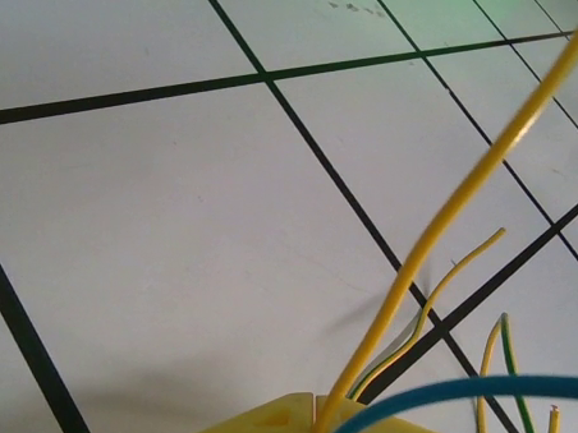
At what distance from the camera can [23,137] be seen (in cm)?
11.8

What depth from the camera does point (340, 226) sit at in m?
0.153

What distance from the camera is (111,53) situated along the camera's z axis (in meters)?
0.145

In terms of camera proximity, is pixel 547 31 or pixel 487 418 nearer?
pixel 487 418

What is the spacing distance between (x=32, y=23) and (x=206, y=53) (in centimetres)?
5.0

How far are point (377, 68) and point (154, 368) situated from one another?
0.513 feet

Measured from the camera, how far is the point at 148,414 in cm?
10.0

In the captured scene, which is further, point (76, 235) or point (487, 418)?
point (487, 418)

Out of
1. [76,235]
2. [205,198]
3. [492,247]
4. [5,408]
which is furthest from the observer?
[492,247]

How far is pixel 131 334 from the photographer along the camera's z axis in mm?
106

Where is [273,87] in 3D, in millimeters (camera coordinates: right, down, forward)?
(-5, -43, 172)

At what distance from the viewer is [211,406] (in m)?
0.106

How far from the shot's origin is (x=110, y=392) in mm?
98

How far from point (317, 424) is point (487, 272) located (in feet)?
0.396

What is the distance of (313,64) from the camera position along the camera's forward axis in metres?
0.191

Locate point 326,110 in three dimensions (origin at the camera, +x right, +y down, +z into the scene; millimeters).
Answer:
(13, -37, 179)

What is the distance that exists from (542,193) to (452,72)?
72 millimetres

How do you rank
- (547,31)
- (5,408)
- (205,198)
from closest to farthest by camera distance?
(5,408) → (205,198) → (547,31)

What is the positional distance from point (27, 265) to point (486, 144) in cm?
19.0

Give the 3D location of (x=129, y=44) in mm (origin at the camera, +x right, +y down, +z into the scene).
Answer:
(-46, -50, 150)

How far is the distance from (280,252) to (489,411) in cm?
7.7

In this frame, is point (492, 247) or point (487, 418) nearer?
point (487, 418)

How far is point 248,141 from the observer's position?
15.3 cm
